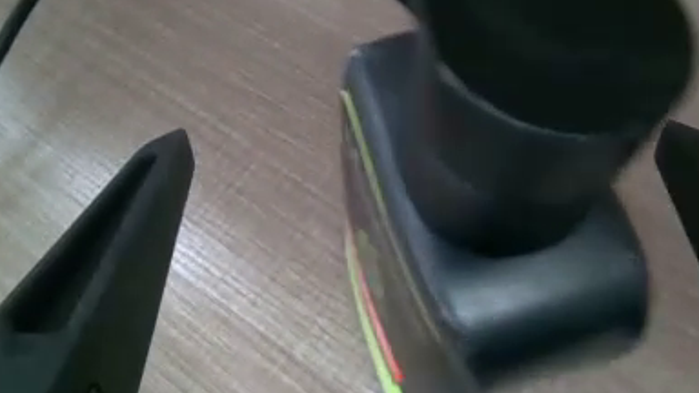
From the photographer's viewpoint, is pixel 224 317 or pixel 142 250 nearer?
pixel 142 250

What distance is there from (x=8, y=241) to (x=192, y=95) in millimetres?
80

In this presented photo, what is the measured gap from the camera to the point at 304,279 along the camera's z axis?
0.198 meters

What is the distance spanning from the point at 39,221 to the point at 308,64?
113 millimetres

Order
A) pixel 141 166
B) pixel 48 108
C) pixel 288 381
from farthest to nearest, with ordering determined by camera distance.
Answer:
pixel 48 108, pixel 288 381, pixel 141 166

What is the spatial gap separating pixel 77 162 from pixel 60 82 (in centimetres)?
3.6

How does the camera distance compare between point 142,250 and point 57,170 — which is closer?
point 142,250

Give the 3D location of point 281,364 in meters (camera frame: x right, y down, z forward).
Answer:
(-0.021, 0.052, 0.185)

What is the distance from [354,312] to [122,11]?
0.156 meters

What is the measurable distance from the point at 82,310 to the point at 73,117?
6.30 inches

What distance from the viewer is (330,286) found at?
0.199 metres

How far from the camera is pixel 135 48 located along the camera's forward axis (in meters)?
0.237

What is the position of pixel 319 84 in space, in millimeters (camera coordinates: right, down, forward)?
(-11, -45, 235)

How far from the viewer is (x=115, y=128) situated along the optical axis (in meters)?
0.219

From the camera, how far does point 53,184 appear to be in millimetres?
207

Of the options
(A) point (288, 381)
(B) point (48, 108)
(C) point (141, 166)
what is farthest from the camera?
(B) point (48, 108)

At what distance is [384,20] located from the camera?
255 mm

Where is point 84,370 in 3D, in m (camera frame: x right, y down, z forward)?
(-0.034, 0.022, 0.077)

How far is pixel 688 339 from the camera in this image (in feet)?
0.647

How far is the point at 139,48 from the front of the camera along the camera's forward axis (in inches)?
9.33

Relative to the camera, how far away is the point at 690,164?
10.7 centimetres

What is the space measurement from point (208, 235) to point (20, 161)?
7.2 centimetres

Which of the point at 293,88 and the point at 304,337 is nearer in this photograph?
the point at 304,337
